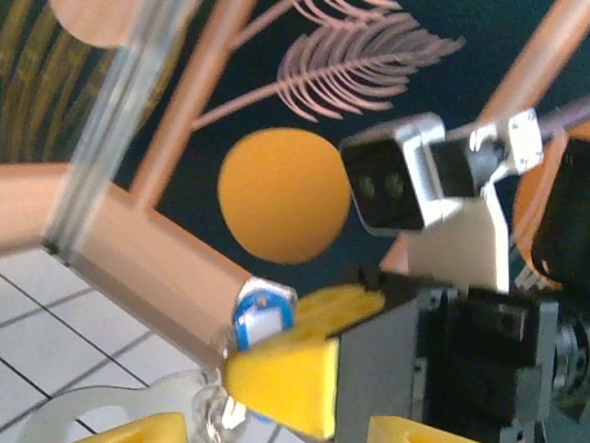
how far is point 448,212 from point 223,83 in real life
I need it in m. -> ~0.525 m
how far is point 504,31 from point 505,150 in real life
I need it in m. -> ~0.459 m
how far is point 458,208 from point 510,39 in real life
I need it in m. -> ~0.462 m
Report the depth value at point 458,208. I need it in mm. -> 205 mm from the camera.
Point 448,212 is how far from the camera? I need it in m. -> 0.202 m.
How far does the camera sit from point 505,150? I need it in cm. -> That's 19.5 cm.
